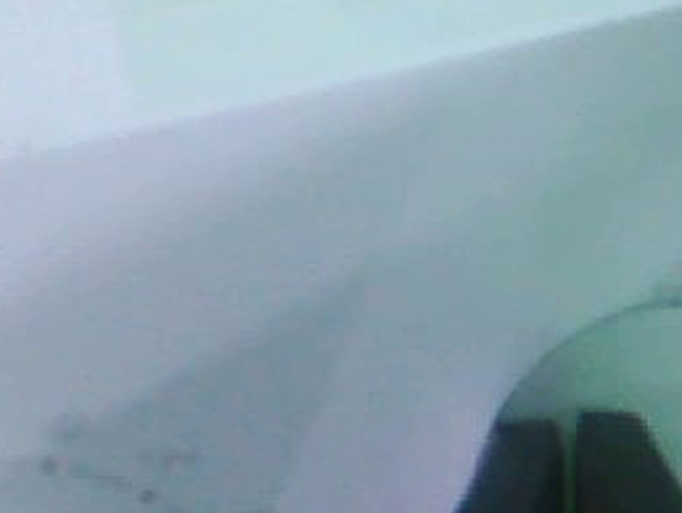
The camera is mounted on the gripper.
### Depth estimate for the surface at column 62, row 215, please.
About 9.9 centimetres from the camera.

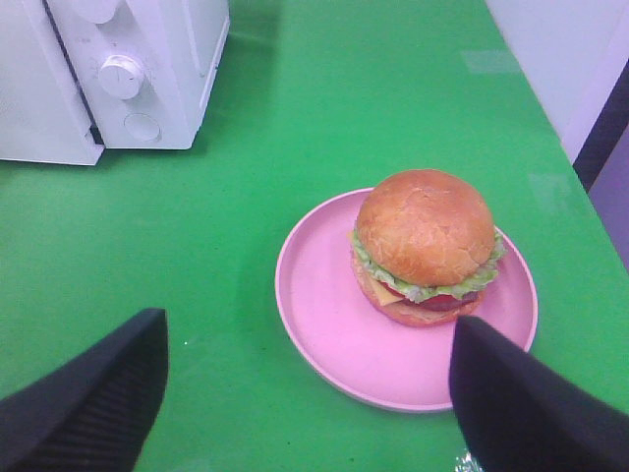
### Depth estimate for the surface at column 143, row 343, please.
About 9.6 centimetres from the camera.

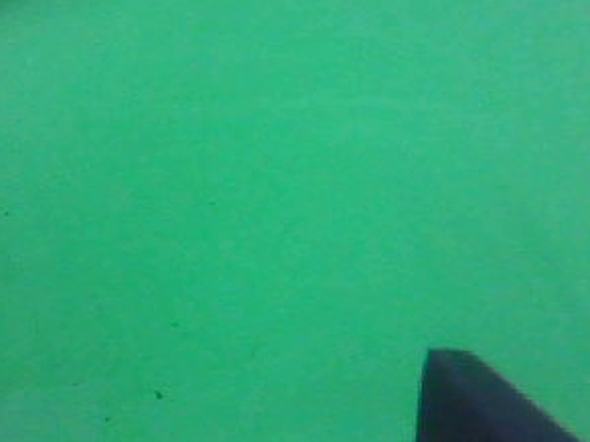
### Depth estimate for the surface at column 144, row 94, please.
About 49.2 centimetres from the camera.

